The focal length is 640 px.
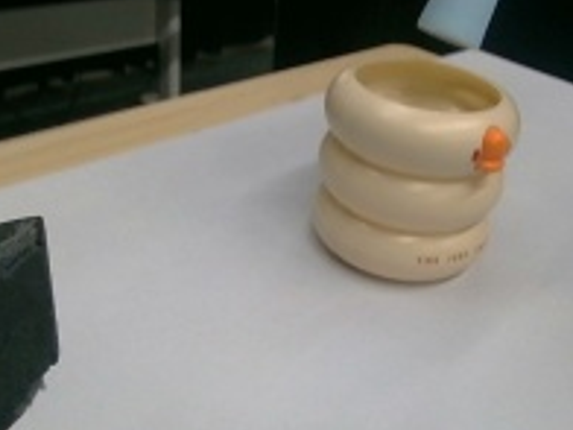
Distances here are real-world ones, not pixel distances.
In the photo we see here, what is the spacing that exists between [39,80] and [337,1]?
1.085 m

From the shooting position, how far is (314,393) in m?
0.278

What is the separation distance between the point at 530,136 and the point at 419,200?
0.279m

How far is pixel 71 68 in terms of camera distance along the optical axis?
6.990ft

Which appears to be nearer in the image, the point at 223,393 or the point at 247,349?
the point at 223,393

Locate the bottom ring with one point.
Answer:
(387,247)

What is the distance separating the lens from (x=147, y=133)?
51.9 centimetres

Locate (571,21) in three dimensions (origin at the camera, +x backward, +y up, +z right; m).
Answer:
(-0.789, 0.246, 0.364)

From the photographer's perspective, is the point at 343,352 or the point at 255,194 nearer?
the point at 343,352

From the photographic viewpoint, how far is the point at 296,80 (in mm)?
651

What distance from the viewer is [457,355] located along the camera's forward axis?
0.306 m

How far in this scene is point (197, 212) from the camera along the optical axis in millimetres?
390

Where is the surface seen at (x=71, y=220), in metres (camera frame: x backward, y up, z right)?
(-0.372, -0.003, -0.124)

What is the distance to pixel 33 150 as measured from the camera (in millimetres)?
476

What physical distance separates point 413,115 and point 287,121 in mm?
227

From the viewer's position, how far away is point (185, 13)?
2206mm

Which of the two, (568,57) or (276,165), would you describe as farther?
(568,57)

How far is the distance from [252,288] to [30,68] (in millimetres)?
1940
